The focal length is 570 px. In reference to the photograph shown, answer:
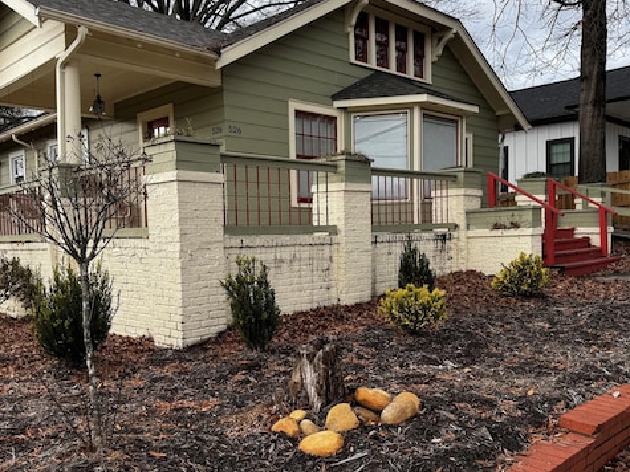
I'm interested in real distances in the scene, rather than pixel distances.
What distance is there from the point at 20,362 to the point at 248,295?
2468 mm

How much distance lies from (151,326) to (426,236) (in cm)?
473

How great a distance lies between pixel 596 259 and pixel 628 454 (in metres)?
7.48

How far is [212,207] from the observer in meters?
6.19

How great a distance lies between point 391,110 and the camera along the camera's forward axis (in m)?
11.0

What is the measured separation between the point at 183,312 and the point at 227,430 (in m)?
2.67

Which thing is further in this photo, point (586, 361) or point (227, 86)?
point (227, 86)

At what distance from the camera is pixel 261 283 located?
18.8 ft

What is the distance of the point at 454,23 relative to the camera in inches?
488

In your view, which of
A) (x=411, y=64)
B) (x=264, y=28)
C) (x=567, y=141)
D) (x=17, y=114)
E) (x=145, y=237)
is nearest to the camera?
(x=145, y=237)

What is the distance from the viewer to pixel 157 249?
6180 millimetres

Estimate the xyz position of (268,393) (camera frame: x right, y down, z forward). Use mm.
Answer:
(-349, 1180, 4212)

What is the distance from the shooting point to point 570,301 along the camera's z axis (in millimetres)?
7735

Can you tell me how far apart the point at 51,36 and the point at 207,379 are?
20.1ft

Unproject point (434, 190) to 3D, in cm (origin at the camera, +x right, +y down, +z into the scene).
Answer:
(207, -79, 1007)

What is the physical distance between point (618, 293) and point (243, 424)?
6.59 meters

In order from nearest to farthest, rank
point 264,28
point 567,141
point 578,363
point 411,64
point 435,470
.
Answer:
point 435,470 → point 578,363 → point 264,28 → point 411,64 → point 567,141

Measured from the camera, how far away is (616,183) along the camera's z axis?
1596 centimetres

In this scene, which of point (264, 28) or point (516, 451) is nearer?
point (516, 451)

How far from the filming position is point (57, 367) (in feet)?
17.5

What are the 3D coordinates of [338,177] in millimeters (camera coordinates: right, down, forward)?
(312, -779, 7645)

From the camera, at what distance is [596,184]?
13.2 metres

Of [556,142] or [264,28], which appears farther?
[556,142]
